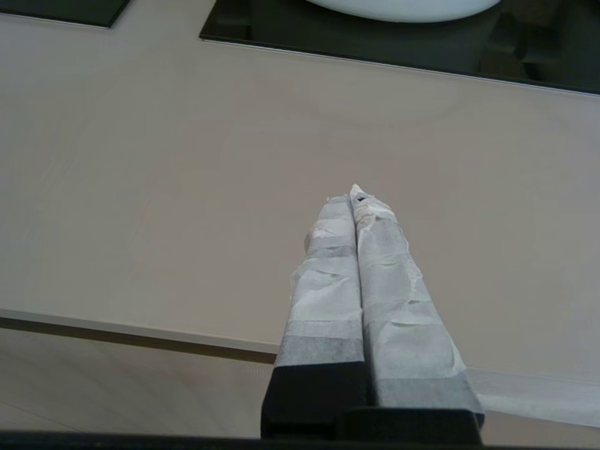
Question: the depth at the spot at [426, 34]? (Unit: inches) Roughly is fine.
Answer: 15

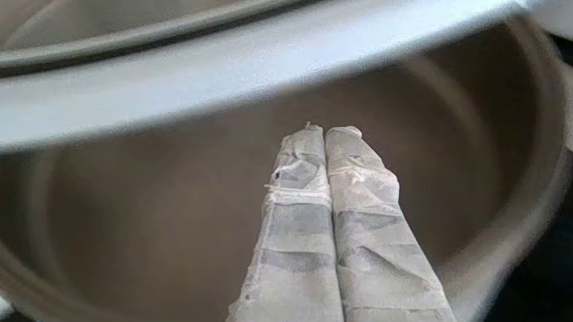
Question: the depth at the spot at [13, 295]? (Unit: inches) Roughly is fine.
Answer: 8

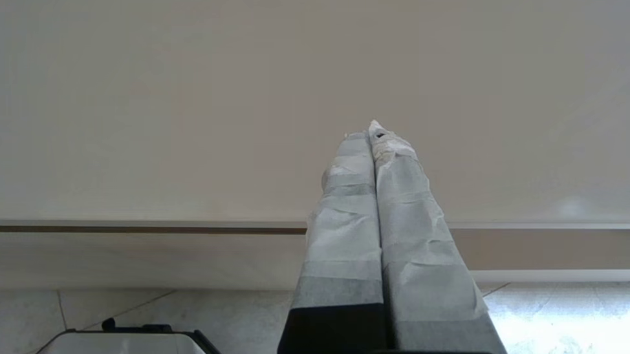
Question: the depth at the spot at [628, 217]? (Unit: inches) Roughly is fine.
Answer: 8

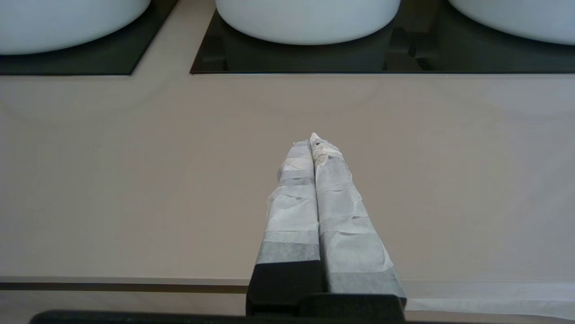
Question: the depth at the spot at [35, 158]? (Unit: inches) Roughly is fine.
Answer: 12

